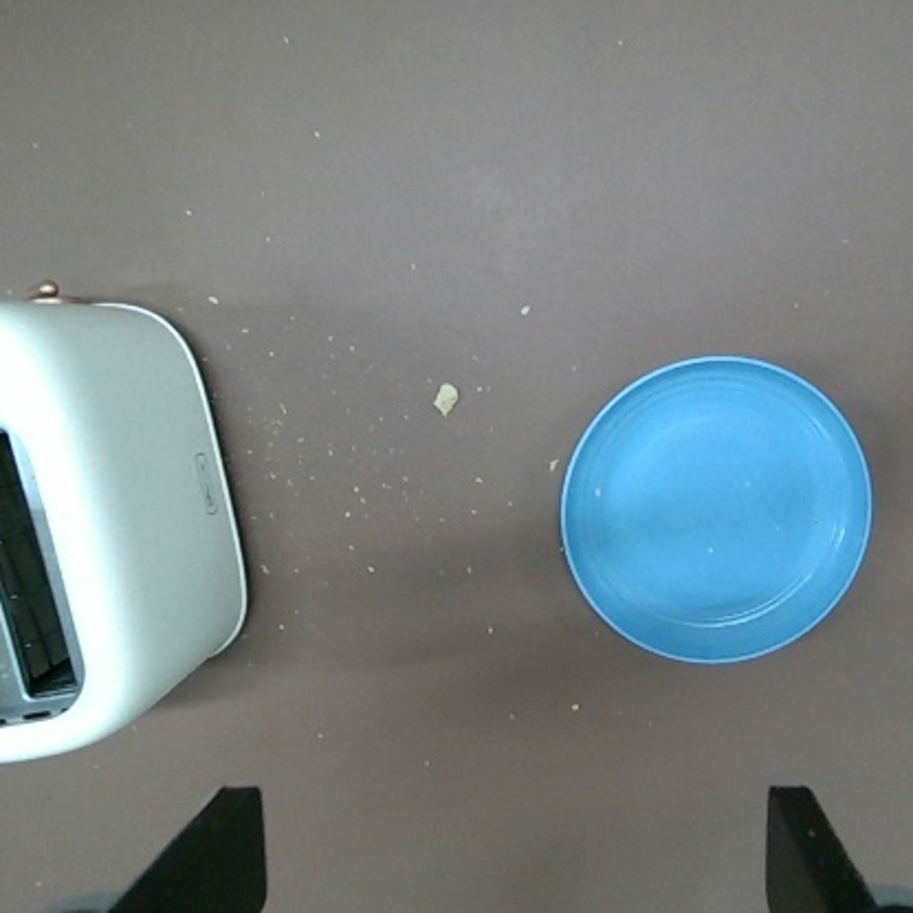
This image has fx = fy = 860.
Say the white toaster near (53,419) is blown rightward. Does it drift toward the middle or the edge of the image?
the middle

Which direction, right or left, do you sweep the white toaster near (53,419) to get it closer to the gripper, as the camera sees it?
right

Should someone behind the camera, looking the same way, grab the blue plate near (720,496) with their left or right hand if they want to reach across their body?
left

